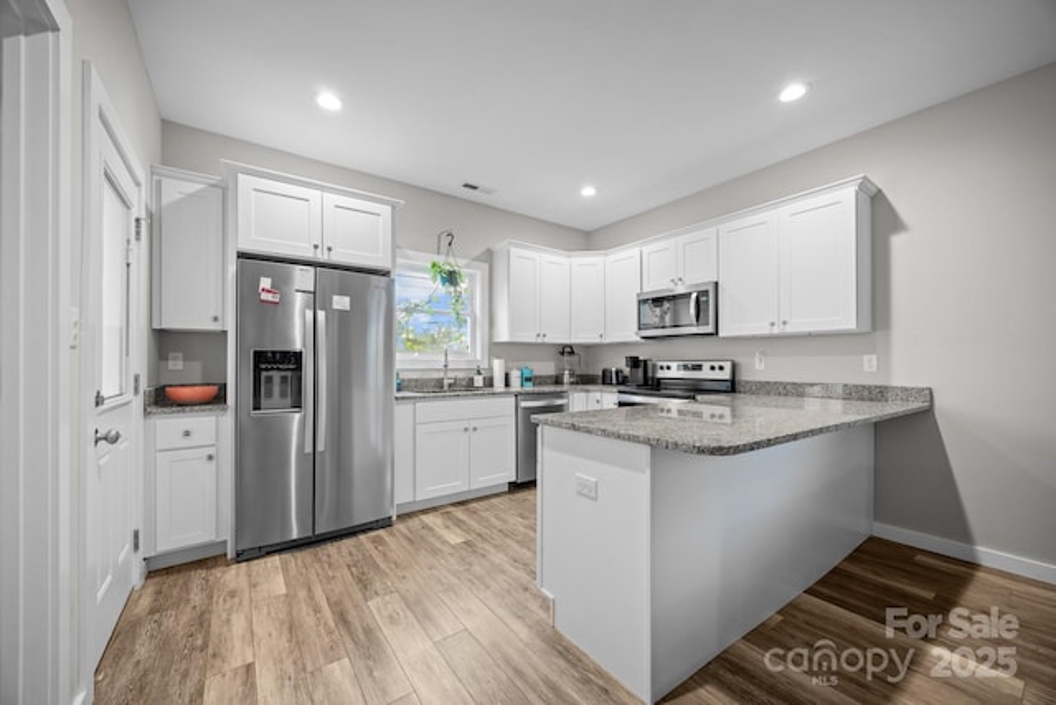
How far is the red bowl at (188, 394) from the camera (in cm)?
251.4
